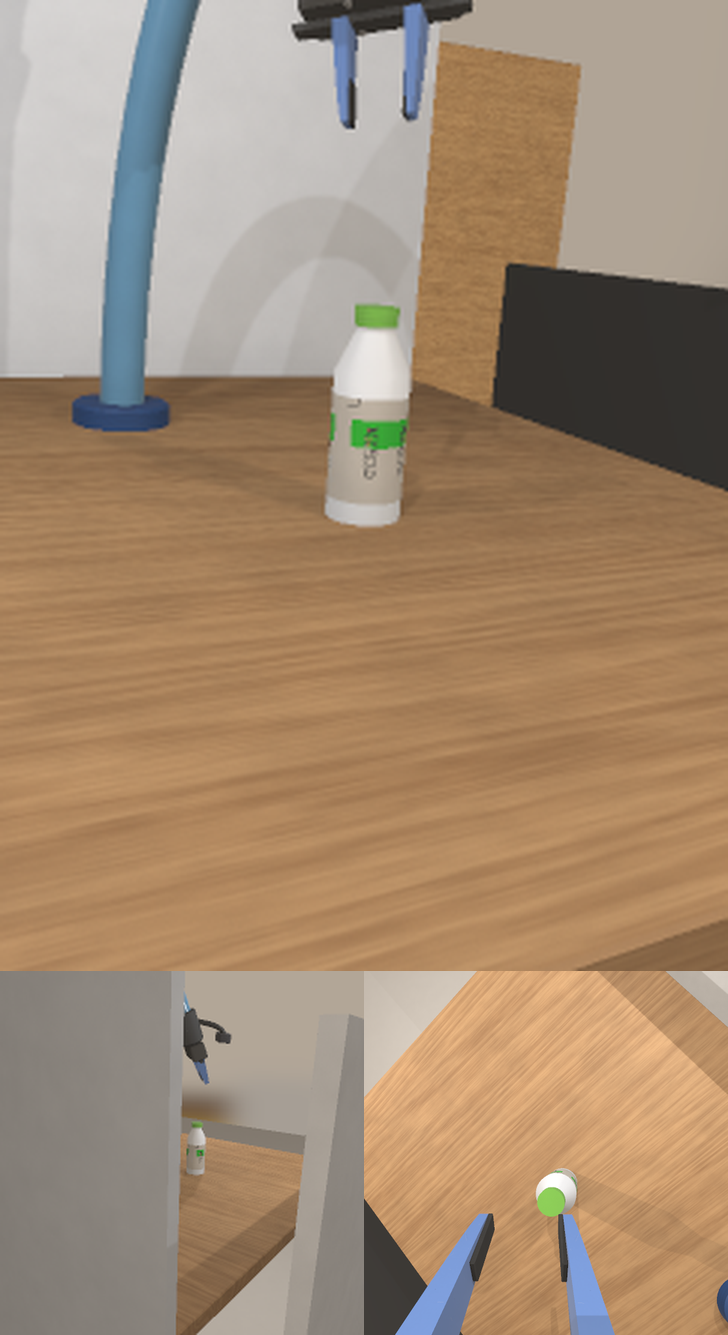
**How far is pixel 397,991 located from the bottle at 554,1196? Use centimetres. Answer in a sentence.**
The distance from pixel 397,991 to the bottle at 554,1196 is 188.3 cm.

**Where along the depth axis is pixel 487,1020, counting from the camera? Use centimetres. Tell me briefly.**
Measured from the camera, pixel 487,1020 is 38.9 cm away.

**How far away does the bottle at 554,1196 sit from the point where this was shot? Use centimetres. Answer in a sentence.**
The range from the camera to the bottle at 554,1196 is 22.0 cm.

**Of the two, pixel 522,996 and pixel 397,991, which one is farther back? Answer in a sentence.**
Between pixel 522,996 and pixel 397,991, the more distant from the lens is pixel 397,991.

**depth of pixel 619,981
Use centimetres. Tell me briefly.**
The camera's distance to pixel 619,981 comes out to 35.0 cm.

